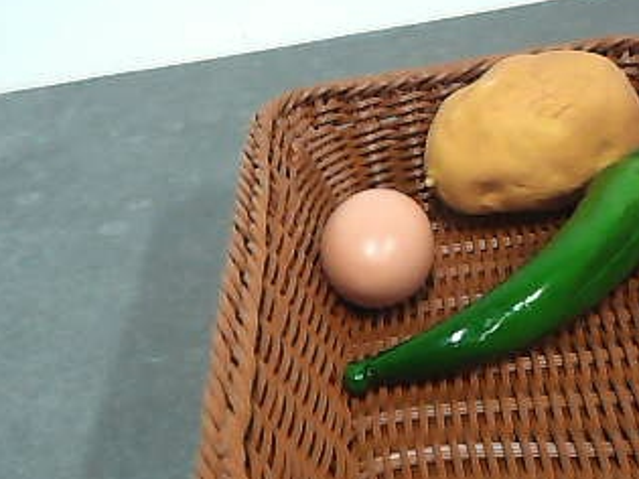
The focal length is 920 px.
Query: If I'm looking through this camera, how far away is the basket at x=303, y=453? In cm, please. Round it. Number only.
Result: 26
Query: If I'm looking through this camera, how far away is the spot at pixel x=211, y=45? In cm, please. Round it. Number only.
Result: 71
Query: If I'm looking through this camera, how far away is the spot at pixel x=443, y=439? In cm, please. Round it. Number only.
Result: 29
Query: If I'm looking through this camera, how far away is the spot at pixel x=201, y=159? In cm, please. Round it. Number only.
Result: 56
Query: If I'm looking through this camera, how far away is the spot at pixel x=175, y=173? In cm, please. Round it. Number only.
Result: 54
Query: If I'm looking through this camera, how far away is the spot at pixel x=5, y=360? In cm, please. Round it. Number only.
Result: 39
